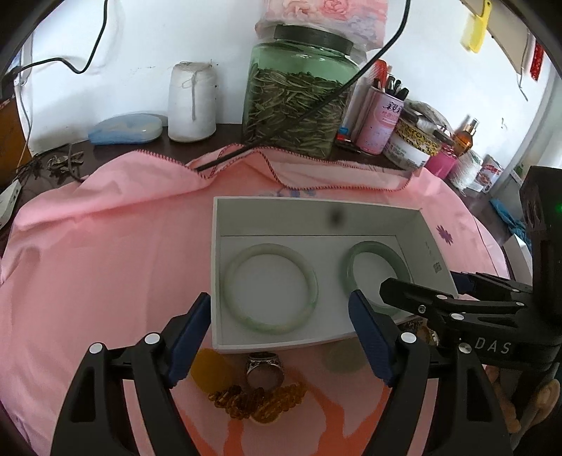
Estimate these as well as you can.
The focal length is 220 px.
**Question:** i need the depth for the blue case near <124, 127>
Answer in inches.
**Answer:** 9.5

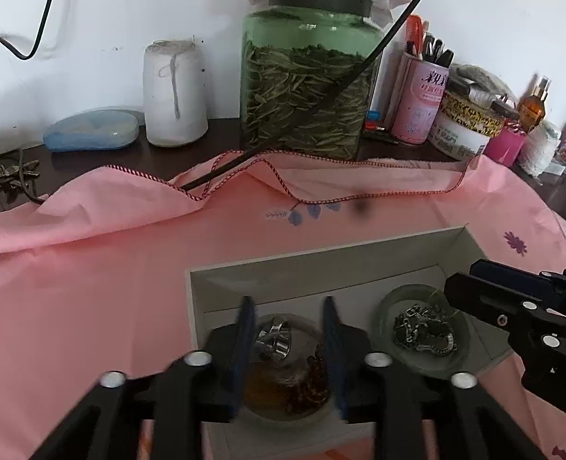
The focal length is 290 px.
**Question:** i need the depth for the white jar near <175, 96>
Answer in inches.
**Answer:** 10.1

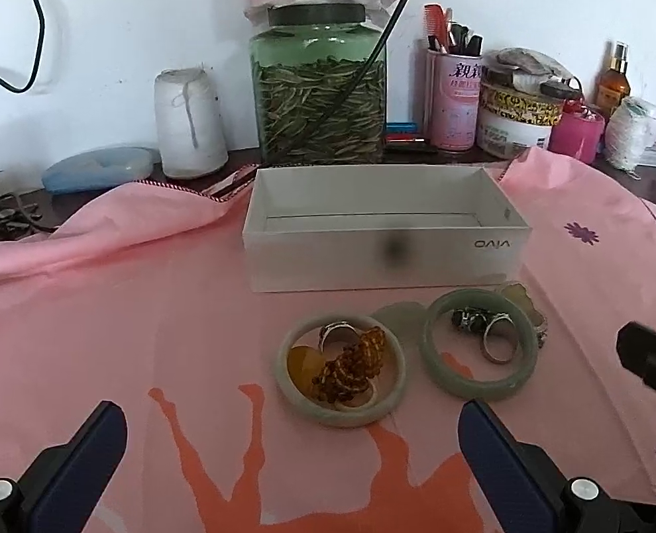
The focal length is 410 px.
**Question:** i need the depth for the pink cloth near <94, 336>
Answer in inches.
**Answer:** 9.1

